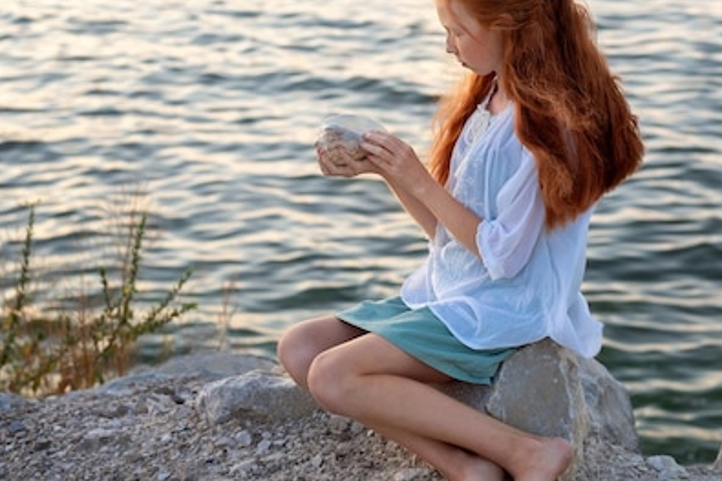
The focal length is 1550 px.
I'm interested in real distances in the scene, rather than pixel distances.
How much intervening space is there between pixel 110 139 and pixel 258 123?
0.87 metres

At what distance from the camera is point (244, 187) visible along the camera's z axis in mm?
8422

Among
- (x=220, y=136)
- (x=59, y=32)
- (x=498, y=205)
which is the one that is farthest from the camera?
(x=59, y=32)

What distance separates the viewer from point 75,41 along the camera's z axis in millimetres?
10703

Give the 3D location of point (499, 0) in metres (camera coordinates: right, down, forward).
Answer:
(0.34, -0.59, 3.83)

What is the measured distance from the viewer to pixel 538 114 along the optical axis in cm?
381

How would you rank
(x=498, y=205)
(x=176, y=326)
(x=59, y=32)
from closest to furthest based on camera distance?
(x=498, y=205), (x=176, y=326), (x=59, y=32)

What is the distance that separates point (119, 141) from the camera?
9092 millimetres

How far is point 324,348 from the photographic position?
420 cm

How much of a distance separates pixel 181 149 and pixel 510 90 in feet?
17.3

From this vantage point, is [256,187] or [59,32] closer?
[256,187]

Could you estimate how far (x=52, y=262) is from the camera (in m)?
7.74

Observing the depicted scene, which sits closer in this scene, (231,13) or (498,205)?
(498,205)

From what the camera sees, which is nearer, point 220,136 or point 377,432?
point 377,432

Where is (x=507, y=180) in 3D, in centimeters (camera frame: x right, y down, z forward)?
(37, -15, 388)

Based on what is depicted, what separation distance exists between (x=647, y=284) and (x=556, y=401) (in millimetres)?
3480

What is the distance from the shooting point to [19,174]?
344 inches

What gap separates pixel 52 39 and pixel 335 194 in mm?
3297

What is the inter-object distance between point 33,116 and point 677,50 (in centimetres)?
412

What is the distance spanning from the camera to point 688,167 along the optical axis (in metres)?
8.43

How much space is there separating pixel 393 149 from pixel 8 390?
277cm

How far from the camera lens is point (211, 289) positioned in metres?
7.49

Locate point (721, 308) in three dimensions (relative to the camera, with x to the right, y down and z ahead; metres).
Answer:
(1.65, 0.31, 7.12)
